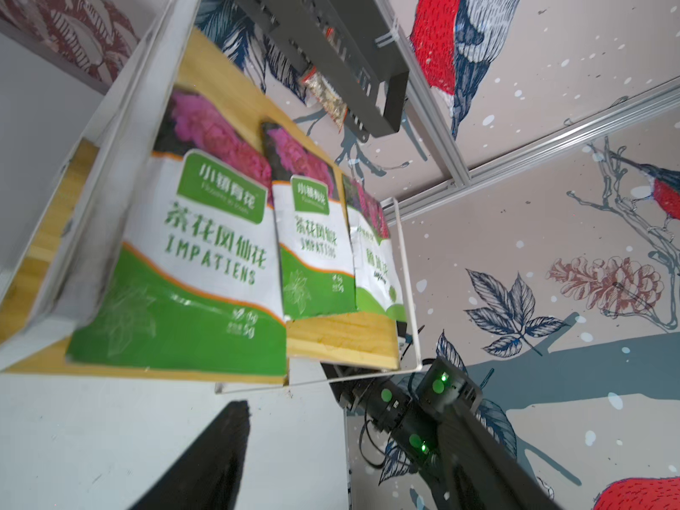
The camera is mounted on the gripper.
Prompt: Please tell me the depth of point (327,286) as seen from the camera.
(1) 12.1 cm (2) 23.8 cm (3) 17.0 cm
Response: (2) 23.8 cm

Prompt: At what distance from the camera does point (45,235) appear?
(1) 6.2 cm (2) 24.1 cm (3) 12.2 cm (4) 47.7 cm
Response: (2) 24.1 cm

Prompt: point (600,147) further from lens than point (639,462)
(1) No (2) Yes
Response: (2) Yes

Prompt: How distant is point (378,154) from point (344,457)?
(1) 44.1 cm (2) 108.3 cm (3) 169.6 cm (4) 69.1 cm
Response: (4) 69.1 cm

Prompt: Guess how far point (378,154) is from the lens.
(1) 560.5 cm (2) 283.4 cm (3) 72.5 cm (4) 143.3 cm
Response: (3) 72.5 cm

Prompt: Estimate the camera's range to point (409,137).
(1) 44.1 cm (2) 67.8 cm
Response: (2) 67.8 cm

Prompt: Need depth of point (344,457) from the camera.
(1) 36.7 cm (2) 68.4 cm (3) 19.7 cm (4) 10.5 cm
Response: (2) 68.4 cm

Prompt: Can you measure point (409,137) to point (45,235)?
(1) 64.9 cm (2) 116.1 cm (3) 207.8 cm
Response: (1) 64.9 cm

